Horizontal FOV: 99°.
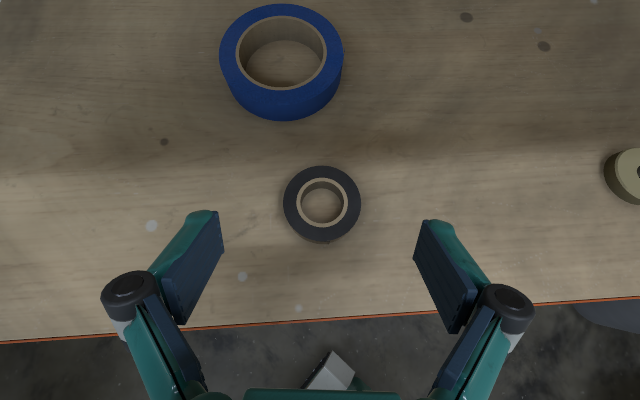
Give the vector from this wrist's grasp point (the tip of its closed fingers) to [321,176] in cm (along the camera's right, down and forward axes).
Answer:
(0.1, -3.6, 8.6)

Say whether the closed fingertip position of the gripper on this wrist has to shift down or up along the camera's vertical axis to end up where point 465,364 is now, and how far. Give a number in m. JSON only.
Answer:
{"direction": "down", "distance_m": 0.025}

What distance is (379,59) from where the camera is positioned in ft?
0.906

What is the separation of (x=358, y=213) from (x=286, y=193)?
0.059 metres

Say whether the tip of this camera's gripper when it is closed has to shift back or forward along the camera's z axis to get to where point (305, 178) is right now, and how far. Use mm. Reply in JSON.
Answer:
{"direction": "forward", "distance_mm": 85}

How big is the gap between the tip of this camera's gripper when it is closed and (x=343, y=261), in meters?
0.095

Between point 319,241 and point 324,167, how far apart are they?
0.061 metres

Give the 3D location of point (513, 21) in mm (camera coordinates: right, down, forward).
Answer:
(208, -192, 293)

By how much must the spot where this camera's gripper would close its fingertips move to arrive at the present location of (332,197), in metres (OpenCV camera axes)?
(0.011, -0.019, 0.101)

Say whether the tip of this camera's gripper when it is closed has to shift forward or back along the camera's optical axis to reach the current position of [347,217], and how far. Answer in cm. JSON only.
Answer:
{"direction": "forward", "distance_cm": 7.7}

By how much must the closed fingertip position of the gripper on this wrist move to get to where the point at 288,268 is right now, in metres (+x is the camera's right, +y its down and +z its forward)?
(-0.026, 0.038, 0.085)

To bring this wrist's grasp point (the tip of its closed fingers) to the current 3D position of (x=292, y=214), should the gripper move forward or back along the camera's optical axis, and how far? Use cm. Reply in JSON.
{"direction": "forward", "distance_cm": 7.7}

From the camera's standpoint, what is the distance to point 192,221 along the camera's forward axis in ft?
0.386

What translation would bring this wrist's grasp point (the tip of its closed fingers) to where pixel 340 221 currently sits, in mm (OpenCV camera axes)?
(16, 0, 77)

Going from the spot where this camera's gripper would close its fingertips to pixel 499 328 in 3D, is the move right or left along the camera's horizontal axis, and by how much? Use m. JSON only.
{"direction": "right", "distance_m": 0.056}

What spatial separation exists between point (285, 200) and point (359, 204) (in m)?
0.059

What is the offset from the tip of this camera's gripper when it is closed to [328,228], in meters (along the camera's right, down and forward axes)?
(0.007, 0.005, 0.075)

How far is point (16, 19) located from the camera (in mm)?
280

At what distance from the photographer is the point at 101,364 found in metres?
1.031

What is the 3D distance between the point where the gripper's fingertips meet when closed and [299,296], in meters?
0.100
